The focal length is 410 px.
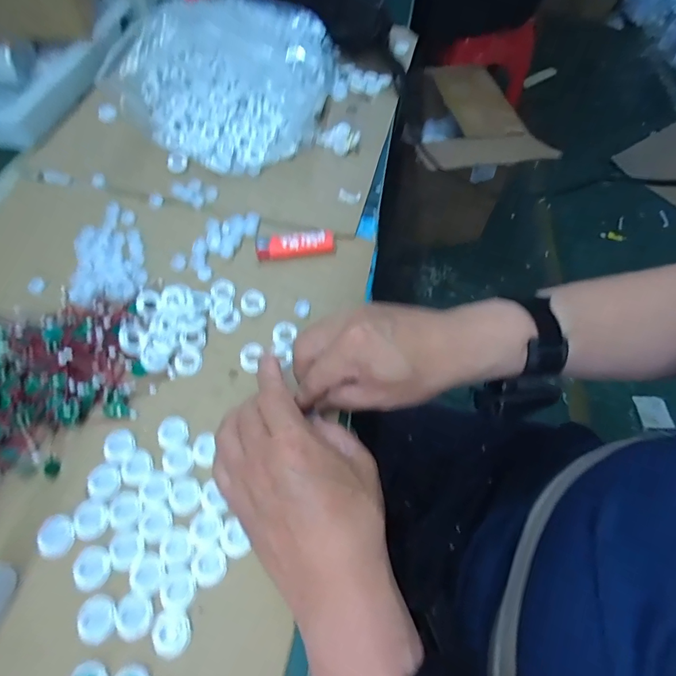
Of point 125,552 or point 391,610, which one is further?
point 125,552

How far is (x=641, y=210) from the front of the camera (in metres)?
1.584

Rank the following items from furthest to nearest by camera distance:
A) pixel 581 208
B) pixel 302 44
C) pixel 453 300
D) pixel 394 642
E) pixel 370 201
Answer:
1. pixel 581 208
2. pixel 453 300
3. pixel 302 44
4. pixel 370 201
5. pixel 394 642

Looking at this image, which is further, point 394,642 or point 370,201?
point 370,201

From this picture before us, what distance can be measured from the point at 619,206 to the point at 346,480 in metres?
1.826

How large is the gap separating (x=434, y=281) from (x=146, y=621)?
1190mm

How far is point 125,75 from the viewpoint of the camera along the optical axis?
451mm

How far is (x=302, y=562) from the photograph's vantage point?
0.817 feet

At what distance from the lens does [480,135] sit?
113.6 centimetres

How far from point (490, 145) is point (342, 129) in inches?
27.26

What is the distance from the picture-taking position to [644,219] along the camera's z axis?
61.76 inches

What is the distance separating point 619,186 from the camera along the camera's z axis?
1622mm

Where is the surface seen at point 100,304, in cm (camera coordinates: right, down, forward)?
(-21.7, -3.0, 37.7)

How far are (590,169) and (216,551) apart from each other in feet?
6.282

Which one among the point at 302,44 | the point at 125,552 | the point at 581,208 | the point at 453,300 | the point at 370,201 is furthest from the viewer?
the point at 581,208

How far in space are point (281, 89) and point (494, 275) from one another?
1.064m

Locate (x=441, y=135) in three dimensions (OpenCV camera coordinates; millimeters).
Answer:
(323, -630, 1283)

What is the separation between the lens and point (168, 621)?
0.882 feet

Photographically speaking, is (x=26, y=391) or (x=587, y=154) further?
(x=587, y=154)

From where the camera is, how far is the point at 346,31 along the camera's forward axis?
60.5 centimetres

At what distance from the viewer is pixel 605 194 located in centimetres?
161.6

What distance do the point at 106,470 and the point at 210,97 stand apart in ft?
1.510

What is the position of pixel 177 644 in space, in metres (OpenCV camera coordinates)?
(-0.102, 0.195, 0.262)
